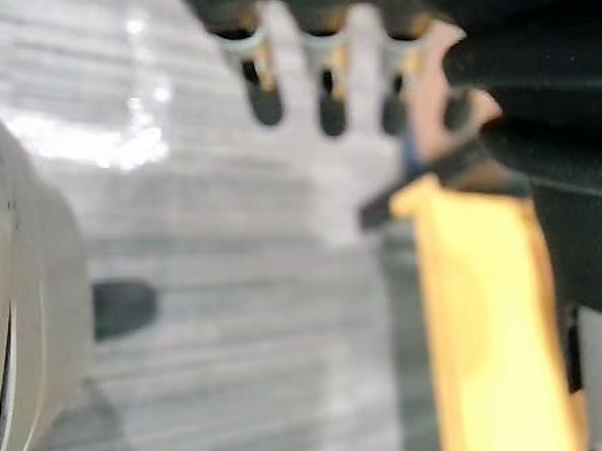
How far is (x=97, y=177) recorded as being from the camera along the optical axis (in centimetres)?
53.7

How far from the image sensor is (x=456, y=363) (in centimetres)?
44.4

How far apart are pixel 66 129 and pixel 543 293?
634 mm

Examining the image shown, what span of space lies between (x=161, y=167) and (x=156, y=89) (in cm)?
11.8

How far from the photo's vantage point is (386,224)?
655 millimetres

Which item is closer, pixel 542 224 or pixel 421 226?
pixel 542 224

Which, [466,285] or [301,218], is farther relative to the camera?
[301,218]

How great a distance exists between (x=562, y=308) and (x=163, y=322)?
0.516 meters

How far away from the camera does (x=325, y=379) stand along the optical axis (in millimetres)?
580

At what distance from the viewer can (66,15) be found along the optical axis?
573 mm

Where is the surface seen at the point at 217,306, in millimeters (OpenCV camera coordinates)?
(-109, 108, 552)

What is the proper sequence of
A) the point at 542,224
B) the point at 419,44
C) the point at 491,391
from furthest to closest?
the point at 491,391 > the point at 419,44 > the point at 542,224

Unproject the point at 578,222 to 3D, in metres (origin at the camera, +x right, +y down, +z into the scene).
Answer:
(0.042, 0.000, 0.058)

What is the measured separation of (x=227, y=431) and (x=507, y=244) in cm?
42.0

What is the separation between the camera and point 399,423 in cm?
60.3

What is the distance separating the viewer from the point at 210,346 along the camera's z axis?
1.764 ft

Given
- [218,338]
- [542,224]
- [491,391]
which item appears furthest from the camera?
[218,338]

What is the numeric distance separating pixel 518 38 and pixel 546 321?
1.715 feet

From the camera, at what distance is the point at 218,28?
126mm

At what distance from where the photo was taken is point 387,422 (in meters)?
0.598

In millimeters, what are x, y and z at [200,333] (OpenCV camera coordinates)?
(-126, 138, 537)
